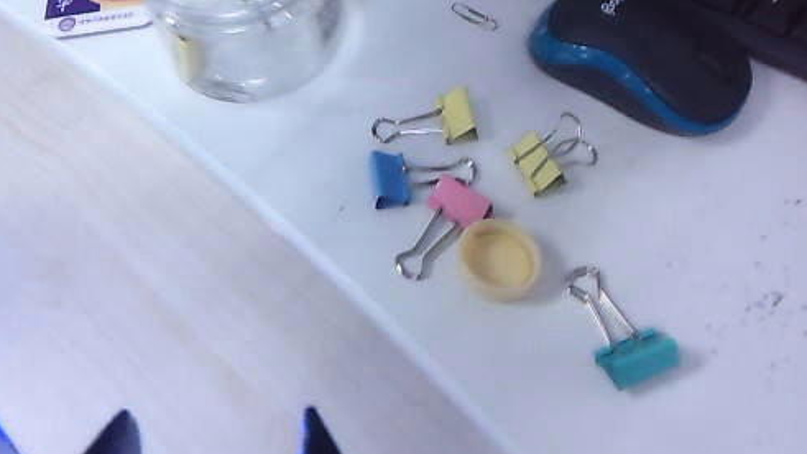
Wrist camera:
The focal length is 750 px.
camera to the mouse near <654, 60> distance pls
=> 32.9 cm.
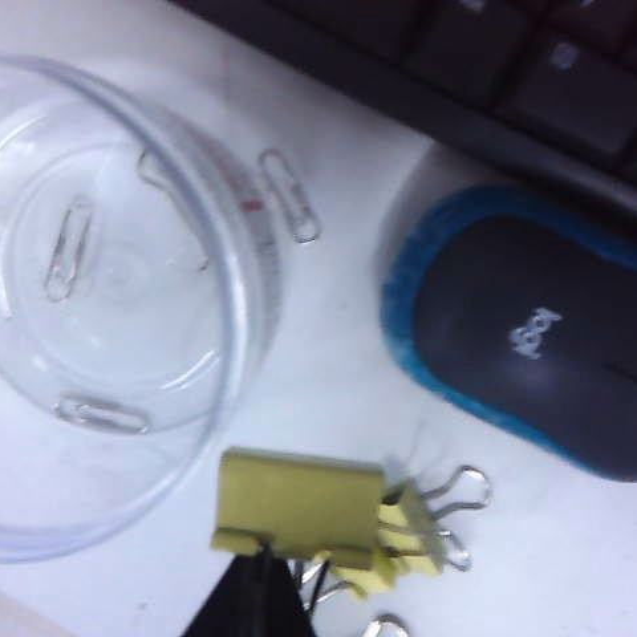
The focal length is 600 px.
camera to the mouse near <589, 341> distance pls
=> 13.4 cm.
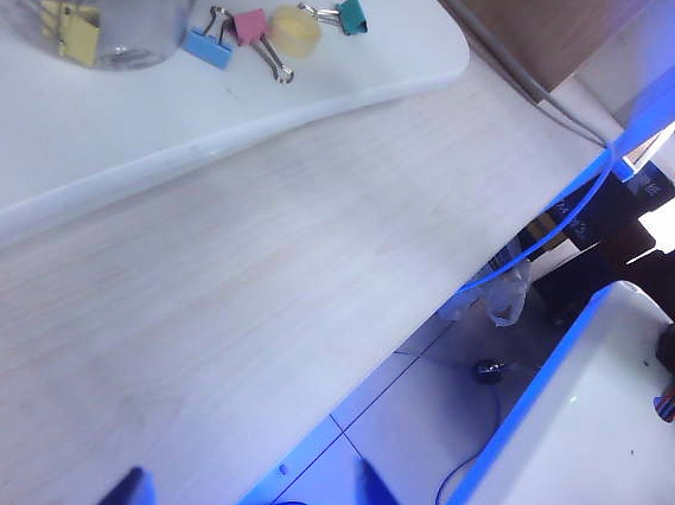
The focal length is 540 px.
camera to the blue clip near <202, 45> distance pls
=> 30.2 cm.
